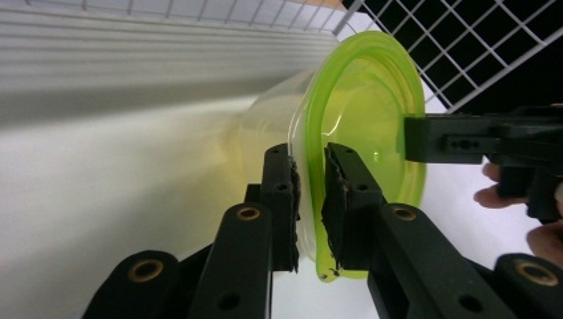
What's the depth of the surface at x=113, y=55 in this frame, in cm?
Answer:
roughly 16.4 cm
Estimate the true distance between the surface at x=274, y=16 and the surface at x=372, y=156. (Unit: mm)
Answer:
roughly 213 mm
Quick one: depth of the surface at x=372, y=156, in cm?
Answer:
roughly 15.5 cm
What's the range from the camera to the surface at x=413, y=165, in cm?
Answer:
roughly 16.4 cm
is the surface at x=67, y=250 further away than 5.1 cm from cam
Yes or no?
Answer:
yes
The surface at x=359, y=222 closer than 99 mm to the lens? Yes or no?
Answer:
yes
